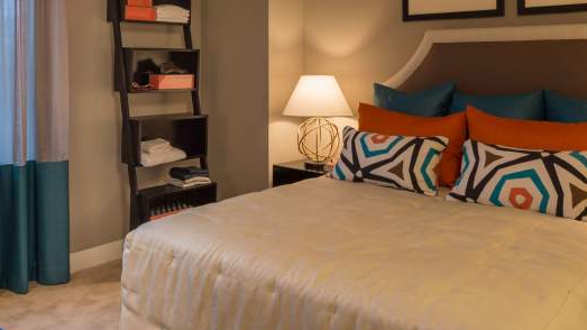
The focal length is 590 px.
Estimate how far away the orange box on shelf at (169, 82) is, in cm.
405.5
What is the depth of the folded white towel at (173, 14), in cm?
410.9
